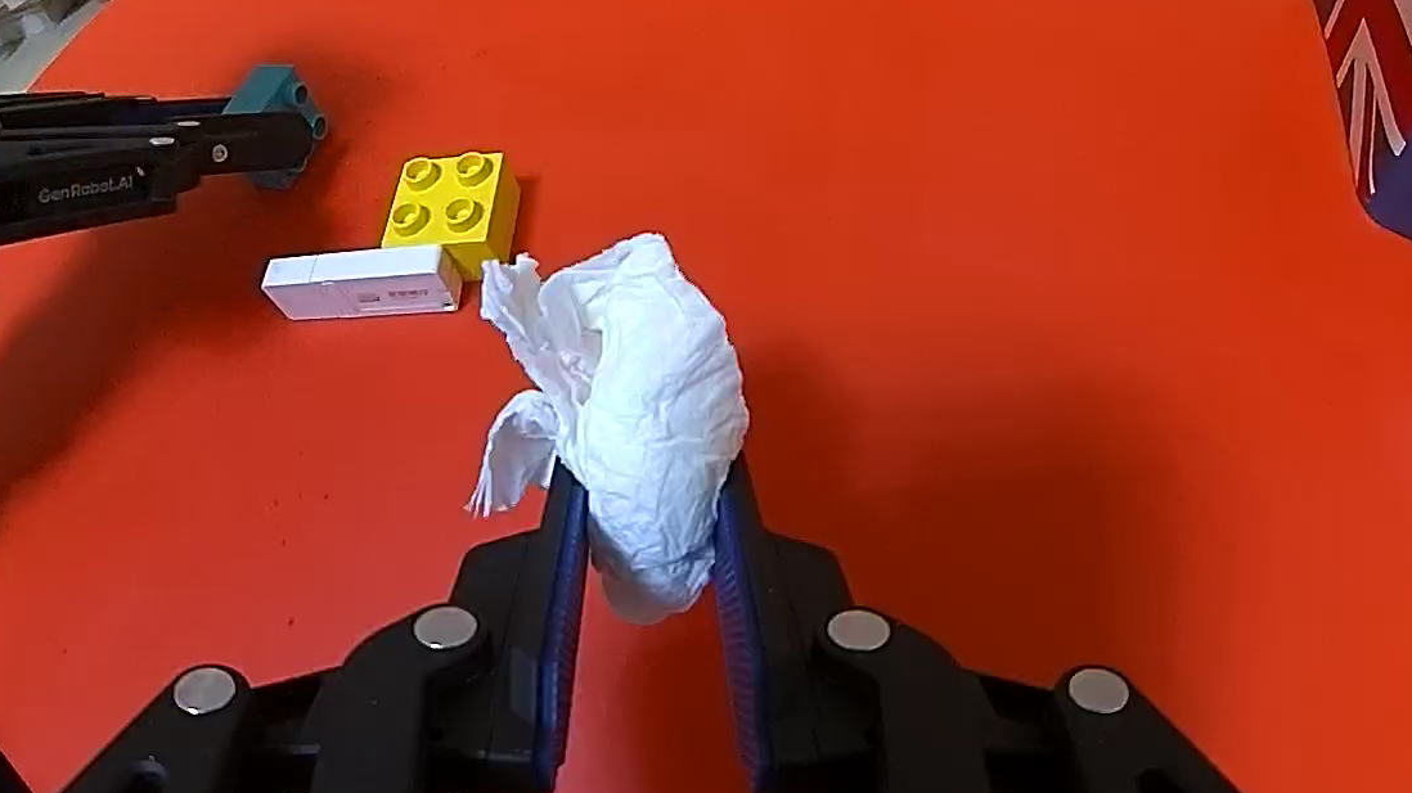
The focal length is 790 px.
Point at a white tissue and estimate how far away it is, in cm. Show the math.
Position in the image: (625, 348)
Endpoints: (602, 582), (621, 242)
Size in the image = √((621 − 602)² + (582 − 242)²) = 341 px
Actual size ≈ 5.0 cm
Distance from the camera = focal length × actual size / size in the image = 790 × 5.0 / 341 = 11.6 cm
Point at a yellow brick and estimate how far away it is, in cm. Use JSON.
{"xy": [461, 203], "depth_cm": 20.8}
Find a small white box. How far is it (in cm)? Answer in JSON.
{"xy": [374, 279], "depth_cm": 20.2}
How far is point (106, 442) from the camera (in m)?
0.21
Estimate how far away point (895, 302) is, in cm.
19.4
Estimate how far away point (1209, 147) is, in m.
0.20
